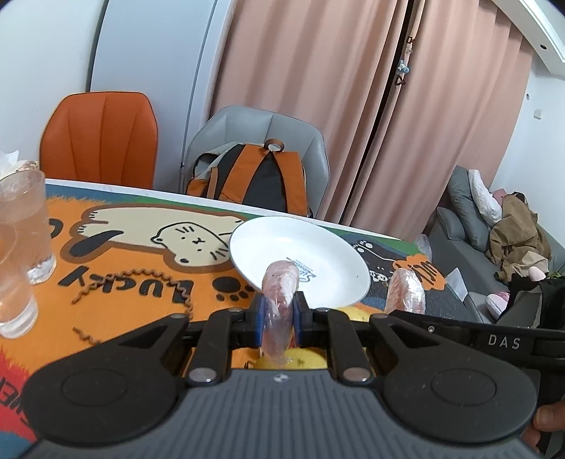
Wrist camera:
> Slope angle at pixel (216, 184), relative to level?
41°
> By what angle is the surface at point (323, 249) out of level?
38°
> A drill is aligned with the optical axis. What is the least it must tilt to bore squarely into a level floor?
61°
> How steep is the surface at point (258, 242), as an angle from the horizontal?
33°
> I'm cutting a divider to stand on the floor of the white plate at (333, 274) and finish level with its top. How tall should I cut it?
0.033 meters
